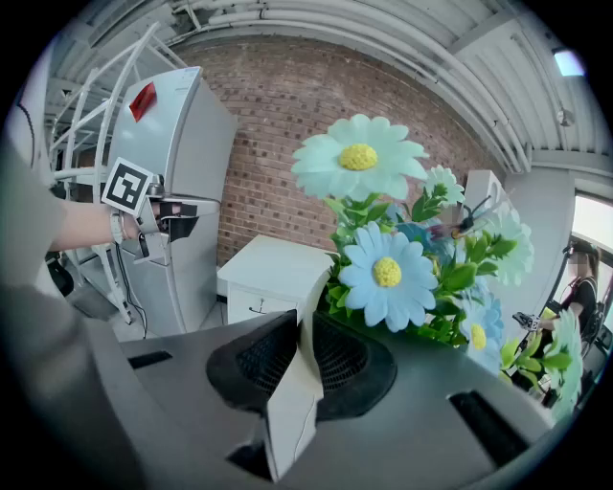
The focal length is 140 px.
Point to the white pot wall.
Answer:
[296, 388]

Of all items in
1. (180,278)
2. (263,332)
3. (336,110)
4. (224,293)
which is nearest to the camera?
(263,332)

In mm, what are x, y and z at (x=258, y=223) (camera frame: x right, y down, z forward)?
(-361, -150, 1056)

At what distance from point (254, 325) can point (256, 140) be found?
45.54 inches

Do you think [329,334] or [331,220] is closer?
[329,334]

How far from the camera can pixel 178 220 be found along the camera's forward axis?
0.795ft

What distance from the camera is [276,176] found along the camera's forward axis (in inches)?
37.70

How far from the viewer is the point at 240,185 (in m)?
0.96

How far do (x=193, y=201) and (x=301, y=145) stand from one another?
0.92 metres

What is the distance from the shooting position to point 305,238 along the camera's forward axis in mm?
1104

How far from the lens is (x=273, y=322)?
8.6cm

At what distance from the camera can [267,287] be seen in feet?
1.69

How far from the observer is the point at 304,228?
108.0 centimetres

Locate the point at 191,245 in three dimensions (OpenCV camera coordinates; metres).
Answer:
(-0.645, 0.012, 0.688)

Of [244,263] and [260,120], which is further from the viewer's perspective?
[260,120]

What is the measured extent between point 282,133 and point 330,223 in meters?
0.74

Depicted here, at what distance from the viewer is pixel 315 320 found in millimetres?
99

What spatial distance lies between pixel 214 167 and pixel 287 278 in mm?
779
